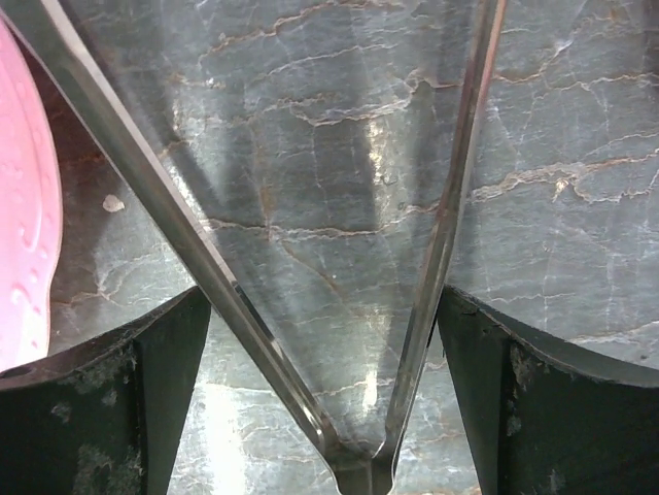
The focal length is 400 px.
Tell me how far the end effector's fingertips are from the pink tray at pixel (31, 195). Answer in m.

Roughly 0.099 metres.

